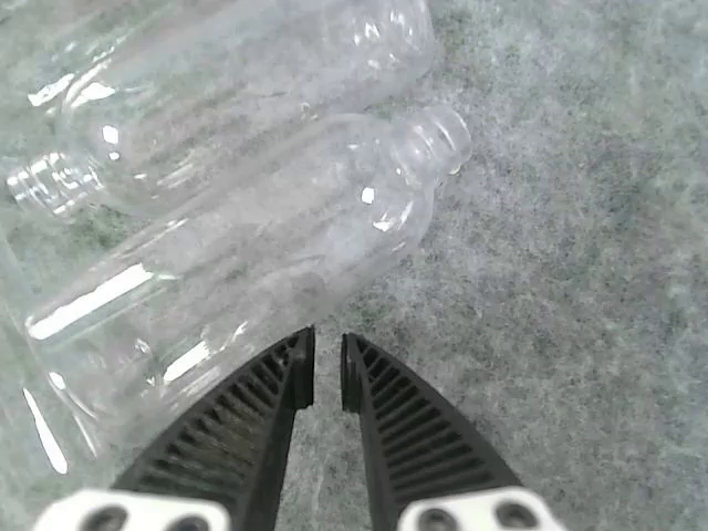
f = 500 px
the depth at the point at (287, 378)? 107 mm
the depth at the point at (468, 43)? 168 mm
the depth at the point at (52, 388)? 137 mm
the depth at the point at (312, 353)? 121 mm
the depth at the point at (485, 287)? 149 mm
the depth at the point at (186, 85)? 159 mm
